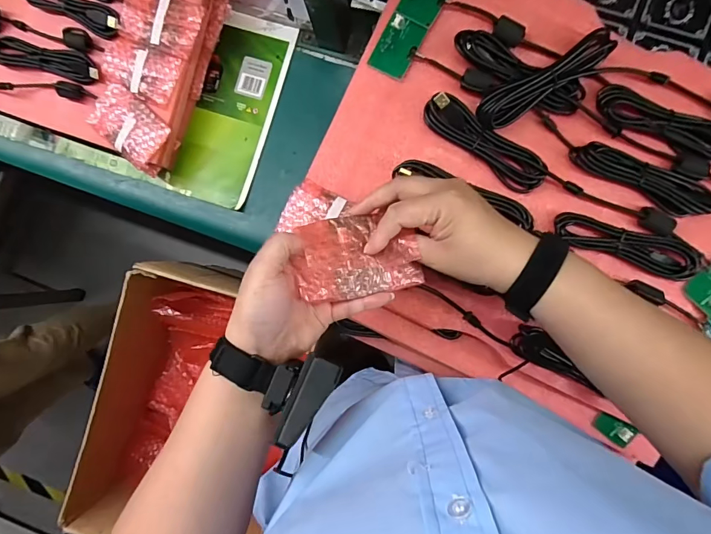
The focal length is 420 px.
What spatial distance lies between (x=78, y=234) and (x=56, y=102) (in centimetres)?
92.6

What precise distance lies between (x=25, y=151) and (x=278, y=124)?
15.38 inches

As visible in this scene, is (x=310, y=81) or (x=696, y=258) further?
(x=310, y=81)

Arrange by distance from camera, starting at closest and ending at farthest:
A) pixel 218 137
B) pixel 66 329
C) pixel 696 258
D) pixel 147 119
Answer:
pixel 696 258 < pixel 147 119 < pixel 218 137 < pixel 66 329

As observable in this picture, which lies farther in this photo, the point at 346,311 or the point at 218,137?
the point at 218,137

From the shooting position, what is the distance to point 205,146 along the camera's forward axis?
63.7 cm

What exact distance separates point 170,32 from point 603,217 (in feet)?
1.907

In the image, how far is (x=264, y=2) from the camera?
619mm

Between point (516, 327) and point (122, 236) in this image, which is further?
point (122, 236)

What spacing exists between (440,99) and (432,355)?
0.936 ft

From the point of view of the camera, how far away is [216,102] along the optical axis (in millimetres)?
631

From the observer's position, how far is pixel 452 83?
1.491 feet

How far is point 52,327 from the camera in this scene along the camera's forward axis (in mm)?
1029

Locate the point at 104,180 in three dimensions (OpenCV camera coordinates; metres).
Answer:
(-0.387, -0.134, 0.642)

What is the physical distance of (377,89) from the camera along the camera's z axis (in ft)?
1.556

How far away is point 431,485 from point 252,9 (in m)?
0.654

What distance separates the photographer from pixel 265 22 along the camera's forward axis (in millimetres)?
626

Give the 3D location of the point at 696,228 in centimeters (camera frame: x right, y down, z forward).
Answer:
(36.5, -4.1, 44.7)

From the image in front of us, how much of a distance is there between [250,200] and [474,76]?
35.3cm

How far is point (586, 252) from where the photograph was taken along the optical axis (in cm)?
44.8

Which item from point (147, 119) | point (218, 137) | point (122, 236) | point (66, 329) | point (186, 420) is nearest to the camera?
point (186, 420)

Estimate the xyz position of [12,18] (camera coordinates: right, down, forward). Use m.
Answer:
(-0.473, -0.343, 0.576)

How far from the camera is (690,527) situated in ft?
0.556
